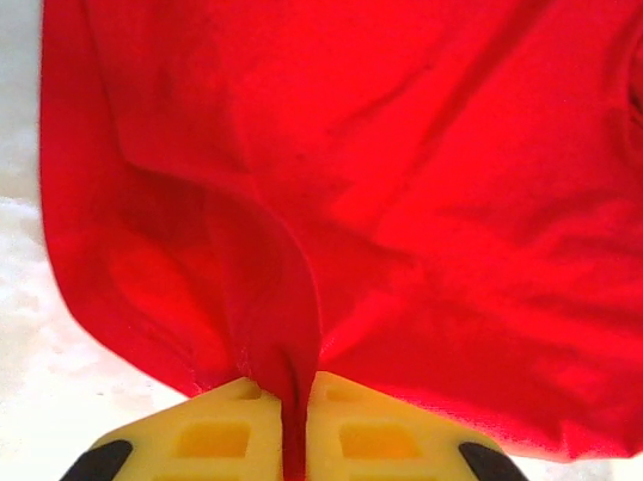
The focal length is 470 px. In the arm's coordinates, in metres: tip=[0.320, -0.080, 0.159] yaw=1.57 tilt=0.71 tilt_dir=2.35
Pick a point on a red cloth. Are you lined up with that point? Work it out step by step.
Red cloth: at (379, 159)
Where the gripper would land if it went straight down: (135, 302)
Error right in the image ≈ 0.139 m
Error up in the image ≈ 0.076 m
Image right, in the arm's axes = (cos(yaw), sin(yaw)) = (cos(1.57), sin(1.57)) = (0.001, 1.000)
Image up, in the arm's axes = (-sin(yaw), cos(yaw)) = (-1.000, 0.001)
Move = error right * image right + error up * image up = 0.139 * (0.001, 1.000) + 0.076 * (-1.000, 0.001) = (-0.076, 0.139) m
Target = tip + move = (0.320, -0.080) + (-0.076, 0.139) = (0.244, 0.059) m
Distance to move = sqrt((-0.076)^2 + 0.139^2) = 0.158 m
Lined up (within 0.02 m)? 0.158 >= 0.02, so no
